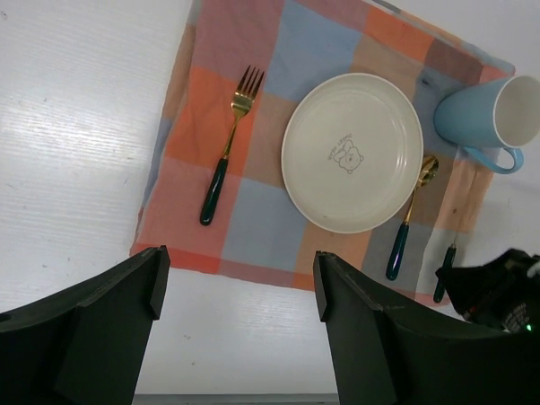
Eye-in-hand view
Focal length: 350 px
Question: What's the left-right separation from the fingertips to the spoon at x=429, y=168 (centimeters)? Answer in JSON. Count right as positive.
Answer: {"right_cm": 25.2}

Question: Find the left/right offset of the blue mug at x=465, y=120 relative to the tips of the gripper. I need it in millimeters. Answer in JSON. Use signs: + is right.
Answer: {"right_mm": 267}

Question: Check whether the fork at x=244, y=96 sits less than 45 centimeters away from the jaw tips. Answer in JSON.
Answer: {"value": true}

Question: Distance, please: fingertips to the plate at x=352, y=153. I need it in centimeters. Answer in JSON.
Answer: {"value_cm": 35.4}

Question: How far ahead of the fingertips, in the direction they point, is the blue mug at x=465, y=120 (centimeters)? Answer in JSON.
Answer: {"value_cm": 29.0}

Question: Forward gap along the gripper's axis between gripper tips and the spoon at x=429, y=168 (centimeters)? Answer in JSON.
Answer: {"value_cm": 28.8}

